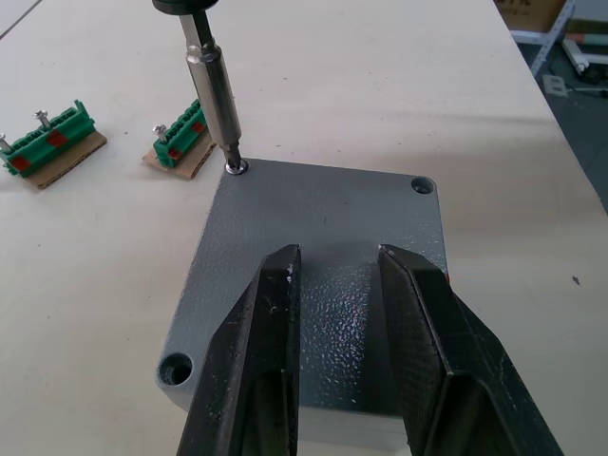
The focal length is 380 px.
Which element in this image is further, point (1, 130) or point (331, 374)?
point (1, 130)

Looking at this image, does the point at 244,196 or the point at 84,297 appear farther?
the point at 84,297

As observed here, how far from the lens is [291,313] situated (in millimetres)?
70

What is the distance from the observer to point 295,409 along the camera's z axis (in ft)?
0.219

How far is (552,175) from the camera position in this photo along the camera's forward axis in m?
0.212

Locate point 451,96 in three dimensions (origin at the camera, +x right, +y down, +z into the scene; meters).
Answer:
(0.098, -0.087, 0.250)

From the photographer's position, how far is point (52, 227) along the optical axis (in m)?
0.175

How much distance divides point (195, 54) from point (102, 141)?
0.477ft

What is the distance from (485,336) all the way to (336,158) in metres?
0.157

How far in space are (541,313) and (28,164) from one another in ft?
0.819

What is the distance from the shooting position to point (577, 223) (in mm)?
191

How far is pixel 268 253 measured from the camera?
104 mm

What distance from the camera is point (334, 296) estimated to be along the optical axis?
3.83 inches

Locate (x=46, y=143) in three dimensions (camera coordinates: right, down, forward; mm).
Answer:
(-131, -41, 187)

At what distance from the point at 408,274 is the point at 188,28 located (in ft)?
0.247

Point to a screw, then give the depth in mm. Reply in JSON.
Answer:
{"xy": [236, 168], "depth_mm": 121}

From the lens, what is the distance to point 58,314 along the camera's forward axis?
0.492 ft

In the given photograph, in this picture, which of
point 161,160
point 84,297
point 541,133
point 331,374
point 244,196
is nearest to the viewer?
point 331,374

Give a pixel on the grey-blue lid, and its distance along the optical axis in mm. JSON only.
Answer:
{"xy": [323, 229], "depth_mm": 110}
